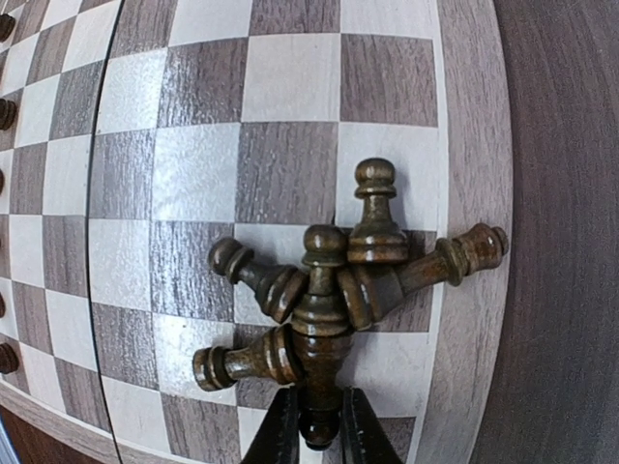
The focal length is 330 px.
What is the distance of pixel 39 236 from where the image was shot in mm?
103

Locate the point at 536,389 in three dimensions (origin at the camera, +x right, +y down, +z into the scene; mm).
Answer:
(99, 71, 112)

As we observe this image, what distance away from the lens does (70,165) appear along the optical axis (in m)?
0.100

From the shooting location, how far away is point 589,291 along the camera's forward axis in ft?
0.356

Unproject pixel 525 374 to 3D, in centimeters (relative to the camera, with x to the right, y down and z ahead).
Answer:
(9.1, 6.3, 11.2)

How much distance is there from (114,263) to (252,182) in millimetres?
57

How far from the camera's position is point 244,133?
0.094 m

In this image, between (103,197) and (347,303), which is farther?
(103,197)

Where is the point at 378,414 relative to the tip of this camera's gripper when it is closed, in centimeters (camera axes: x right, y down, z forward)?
(1.9, 0.5, 0.1)

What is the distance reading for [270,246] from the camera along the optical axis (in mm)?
95

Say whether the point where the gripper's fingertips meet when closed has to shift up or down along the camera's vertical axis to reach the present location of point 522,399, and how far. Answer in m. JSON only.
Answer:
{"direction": "down", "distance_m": 0.021}

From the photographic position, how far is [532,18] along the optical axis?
0.350ft

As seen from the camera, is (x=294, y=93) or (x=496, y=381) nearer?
(x=294, y=93)

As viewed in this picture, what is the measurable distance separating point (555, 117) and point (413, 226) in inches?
3.52

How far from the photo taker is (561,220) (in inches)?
4.30

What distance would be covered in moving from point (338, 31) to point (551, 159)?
0.098 m

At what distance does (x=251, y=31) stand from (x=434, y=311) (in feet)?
0.347

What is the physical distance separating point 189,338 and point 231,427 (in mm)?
36

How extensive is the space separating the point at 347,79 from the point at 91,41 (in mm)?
108

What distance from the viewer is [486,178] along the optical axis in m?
0.089

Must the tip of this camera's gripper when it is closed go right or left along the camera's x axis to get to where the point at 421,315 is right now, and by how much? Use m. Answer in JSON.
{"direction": "right", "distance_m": 0.030}

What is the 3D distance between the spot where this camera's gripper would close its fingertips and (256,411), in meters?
0.022

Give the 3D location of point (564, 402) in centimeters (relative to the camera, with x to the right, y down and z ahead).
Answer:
(12.0, 8.3, 11.0)

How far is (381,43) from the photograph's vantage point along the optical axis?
90 millimetres
